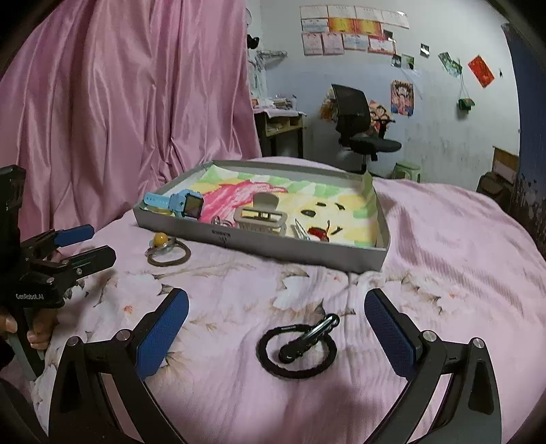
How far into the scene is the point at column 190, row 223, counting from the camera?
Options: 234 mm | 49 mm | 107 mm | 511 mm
234 mm
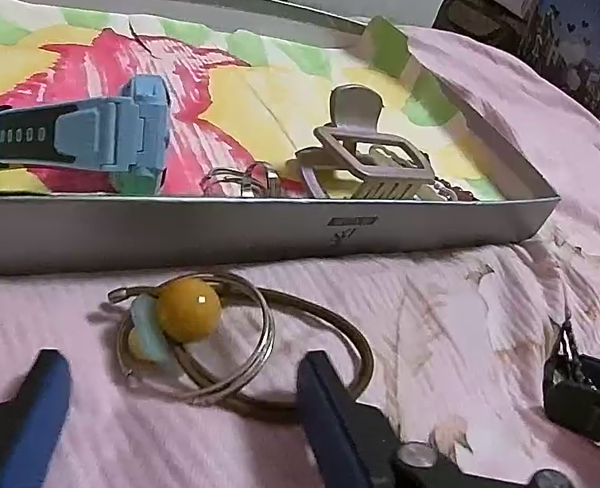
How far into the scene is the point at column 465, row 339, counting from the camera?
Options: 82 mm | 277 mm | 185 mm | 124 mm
185 mm
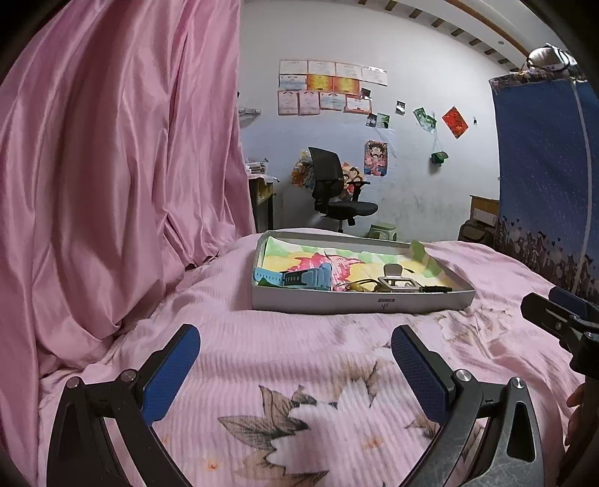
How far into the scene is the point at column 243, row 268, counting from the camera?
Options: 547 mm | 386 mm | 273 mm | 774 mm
386 mm
